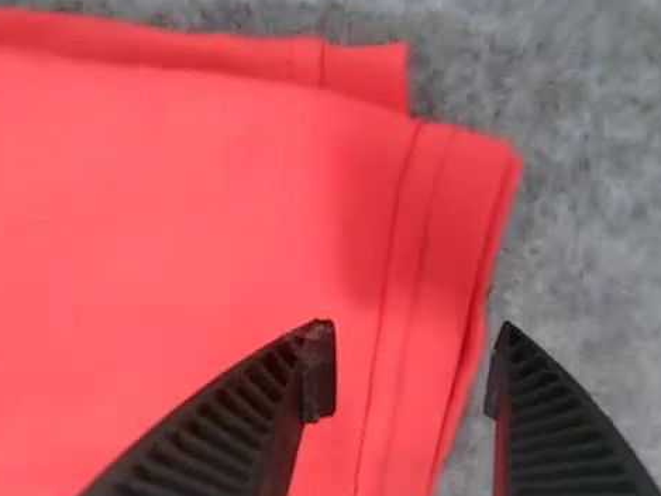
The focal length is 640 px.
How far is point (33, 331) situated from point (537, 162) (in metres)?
0.138

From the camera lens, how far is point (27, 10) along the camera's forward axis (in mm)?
158

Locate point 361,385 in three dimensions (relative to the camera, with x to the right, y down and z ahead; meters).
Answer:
(0.009, 0.039, 0.180)

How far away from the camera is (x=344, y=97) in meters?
0.155

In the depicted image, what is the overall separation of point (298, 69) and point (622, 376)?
126 millimetres

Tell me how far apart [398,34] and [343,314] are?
7.5cm

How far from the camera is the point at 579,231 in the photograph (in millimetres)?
171

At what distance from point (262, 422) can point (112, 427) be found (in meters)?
0.091

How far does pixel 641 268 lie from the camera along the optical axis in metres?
0.174

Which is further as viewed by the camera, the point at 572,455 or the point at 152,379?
the point at 152,379

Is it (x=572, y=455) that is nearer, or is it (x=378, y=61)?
(x=572, y=455)

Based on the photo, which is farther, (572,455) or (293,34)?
(293,34)

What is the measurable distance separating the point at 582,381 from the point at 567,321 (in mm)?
20

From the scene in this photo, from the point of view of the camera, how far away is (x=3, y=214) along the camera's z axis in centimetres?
16.2

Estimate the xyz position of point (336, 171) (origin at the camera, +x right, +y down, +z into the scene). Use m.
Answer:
(0.001, -0.019, 0.161)

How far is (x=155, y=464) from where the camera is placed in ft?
0.295

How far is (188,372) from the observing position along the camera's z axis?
0.566ft

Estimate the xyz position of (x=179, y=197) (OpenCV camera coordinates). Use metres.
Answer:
(-0.037, -0.012, 0.158)

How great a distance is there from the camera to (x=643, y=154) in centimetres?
16.4

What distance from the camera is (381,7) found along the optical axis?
0.510ft

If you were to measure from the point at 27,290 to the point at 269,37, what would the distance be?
0.291ft
